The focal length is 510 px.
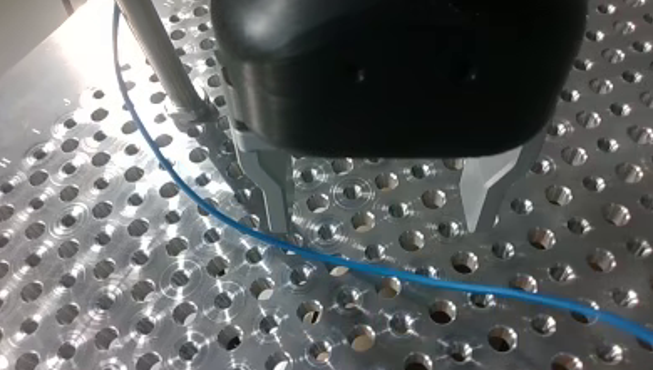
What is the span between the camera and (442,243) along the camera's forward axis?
0.183 m

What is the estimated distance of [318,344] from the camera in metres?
0.170

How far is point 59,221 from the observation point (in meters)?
0.215

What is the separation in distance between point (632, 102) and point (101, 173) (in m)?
0.226

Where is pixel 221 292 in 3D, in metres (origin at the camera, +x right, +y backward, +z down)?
(-0.038, -0.186, 0.039)

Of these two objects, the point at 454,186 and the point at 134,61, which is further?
the point at 134,61

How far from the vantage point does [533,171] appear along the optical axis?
19.4 cm

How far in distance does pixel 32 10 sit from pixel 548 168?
315 millimetres

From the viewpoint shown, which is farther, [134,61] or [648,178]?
[134,61]

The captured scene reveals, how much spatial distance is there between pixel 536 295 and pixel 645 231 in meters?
0.046

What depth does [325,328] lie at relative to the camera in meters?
0.172

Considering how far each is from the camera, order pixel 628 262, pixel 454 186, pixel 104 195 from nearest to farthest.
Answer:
1. pixel 628 262
2. pixel 454 186
3. pixel 104 195

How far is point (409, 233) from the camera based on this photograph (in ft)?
0.617

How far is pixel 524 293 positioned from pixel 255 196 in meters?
0.108

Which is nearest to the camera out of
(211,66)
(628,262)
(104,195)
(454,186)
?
(628,262)

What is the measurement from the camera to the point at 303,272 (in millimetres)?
187

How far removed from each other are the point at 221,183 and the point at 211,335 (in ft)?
0.213

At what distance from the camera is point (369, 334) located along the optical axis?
169mm

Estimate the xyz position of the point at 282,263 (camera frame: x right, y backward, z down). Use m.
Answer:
(-0.016, -0.189, 0.029)

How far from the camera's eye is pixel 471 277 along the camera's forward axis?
0.174m

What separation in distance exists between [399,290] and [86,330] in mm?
114

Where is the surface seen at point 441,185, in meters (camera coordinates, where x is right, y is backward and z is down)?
(0.045, -0.197, 0.000)

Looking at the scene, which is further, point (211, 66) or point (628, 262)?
point (211, 66)
